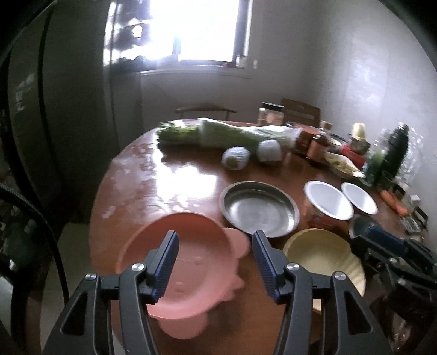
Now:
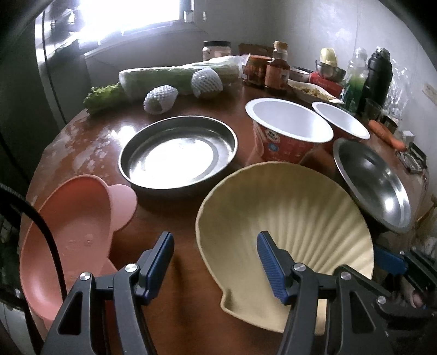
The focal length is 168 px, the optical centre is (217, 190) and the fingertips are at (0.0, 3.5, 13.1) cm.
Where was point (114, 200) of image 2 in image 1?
[231, 237]
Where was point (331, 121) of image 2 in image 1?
[352, 201]
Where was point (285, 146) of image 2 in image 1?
[324, 219]
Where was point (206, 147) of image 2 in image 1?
[275, 210]
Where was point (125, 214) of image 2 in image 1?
[241, 248]
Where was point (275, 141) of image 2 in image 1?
[319, 215]
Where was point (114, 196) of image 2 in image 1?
[231, 235]
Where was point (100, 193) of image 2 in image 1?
[213, 229]
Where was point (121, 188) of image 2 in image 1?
[234, 230]
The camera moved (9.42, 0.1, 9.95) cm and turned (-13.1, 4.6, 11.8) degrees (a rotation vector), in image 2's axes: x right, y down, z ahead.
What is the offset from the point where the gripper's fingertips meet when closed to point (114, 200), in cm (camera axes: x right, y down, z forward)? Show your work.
Match in image 1: (231, 237)
Lens distortion: too large to triangulate
Depth ≈ 12.2 cm
Right of the camera ≈ -8.7 cm
Down from the camera ≈ 0.8 cm
Offset = (right, down, depth) − fingertips = (-8.7, 0.8, 12.2) − (0.0, 3.5, 13.1) = (-8.7, -2.7, -0.9) cm
Between the fingers? no
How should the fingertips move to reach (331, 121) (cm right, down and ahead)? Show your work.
Match in image 1: (352, 201)
Lens distortion: too large to triangulate
Depth ≈ 17.5 cm
Right of the camera ≈ 15.6 cm
Down from the camera ≈ -9.3 cm
Offset = (right, down, depth) − fingertips = (15.6, -9.3, 17.5) − (0.0, 3.5, 13.1) = (15.6, -12.8, 4.4) cm
Between the fingers? no
